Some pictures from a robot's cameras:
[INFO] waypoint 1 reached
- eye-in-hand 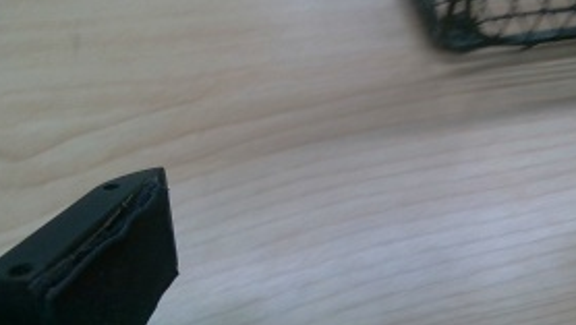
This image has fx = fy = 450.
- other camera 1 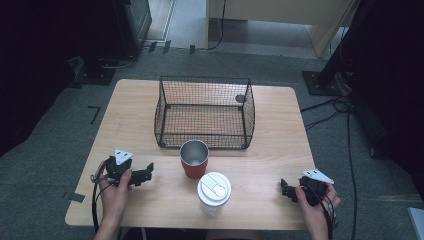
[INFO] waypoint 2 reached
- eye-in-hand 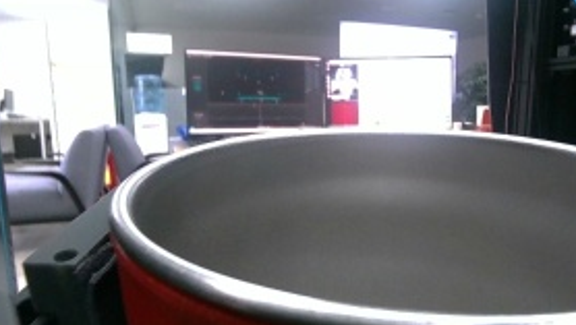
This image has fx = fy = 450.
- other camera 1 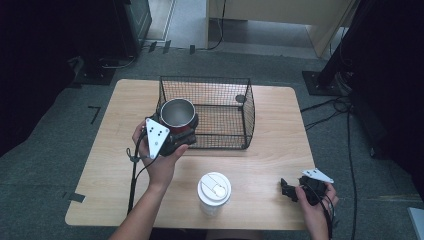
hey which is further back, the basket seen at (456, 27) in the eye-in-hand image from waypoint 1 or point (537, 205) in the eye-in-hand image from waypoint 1 basket seen at (456, 27) in the eye-in-hand image from waypoint 1
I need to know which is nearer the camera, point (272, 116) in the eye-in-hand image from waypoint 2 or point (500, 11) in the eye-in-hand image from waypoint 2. point (500, 11) in the eye-in-hand image from waypoint 2
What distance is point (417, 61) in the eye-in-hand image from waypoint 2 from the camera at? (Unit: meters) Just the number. 2.085
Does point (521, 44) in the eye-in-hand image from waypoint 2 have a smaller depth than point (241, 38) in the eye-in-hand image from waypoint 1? No.
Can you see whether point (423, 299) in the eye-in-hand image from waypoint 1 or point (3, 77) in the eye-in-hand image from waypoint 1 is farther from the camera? point (3, 77) in the eye-in-hand image from waypoint 1
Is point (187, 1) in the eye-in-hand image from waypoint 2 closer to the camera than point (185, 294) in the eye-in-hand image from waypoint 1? No.
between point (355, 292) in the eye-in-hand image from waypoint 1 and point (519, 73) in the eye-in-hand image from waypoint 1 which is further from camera point (519, 73) in the eye-in-hand image from waypoint 1
